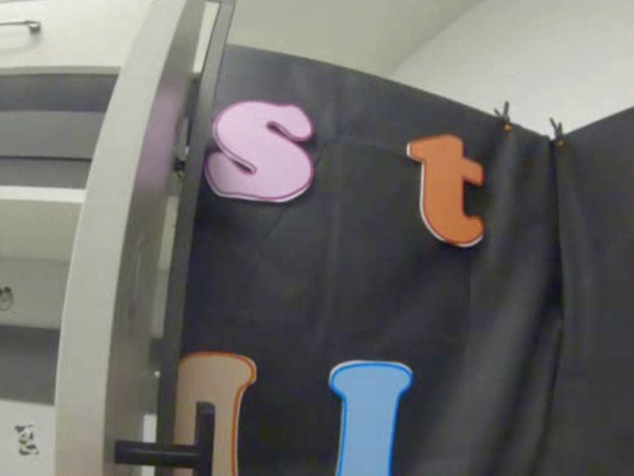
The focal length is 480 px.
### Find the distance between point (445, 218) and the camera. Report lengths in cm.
88.6 centimeters

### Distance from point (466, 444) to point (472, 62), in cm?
156.4 centimeters

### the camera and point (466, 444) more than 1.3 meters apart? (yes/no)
no

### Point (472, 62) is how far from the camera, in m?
1.667 meters

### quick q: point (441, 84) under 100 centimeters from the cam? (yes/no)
no

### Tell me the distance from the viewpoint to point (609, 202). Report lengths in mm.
845 millimeters

